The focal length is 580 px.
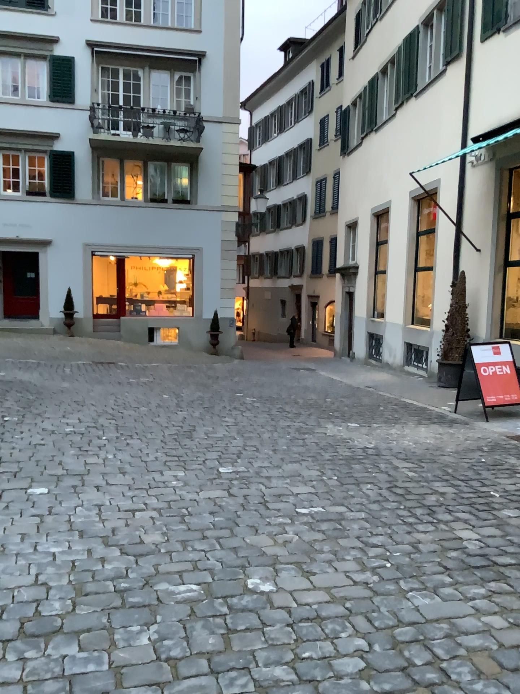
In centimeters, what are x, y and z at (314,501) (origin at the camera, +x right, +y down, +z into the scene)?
(37, 107, 382)

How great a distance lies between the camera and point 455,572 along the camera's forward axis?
287 cm

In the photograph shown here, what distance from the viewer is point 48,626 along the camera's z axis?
7.25 ft

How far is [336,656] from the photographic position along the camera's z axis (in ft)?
7.02

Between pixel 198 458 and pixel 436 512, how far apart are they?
1.92 metres

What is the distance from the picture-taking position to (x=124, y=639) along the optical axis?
7.06 feet

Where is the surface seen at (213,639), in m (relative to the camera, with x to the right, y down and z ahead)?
(-0.17, 1.13, 2.18)

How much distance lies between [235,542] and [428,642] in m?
1.15

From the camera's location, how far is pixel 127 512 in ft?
11.2

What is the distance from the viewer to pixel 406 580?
2754mm

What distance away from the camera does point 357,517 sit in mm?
3555

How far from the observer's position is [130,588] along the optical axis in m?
2.52

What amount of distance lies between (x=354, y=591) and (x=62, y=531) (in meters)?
1.55

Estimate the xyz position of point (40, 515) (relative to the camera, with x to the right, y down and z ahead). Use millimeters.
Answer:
(-1233, 991, 3262)

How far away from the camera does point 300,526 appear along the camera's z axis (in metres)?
3.38
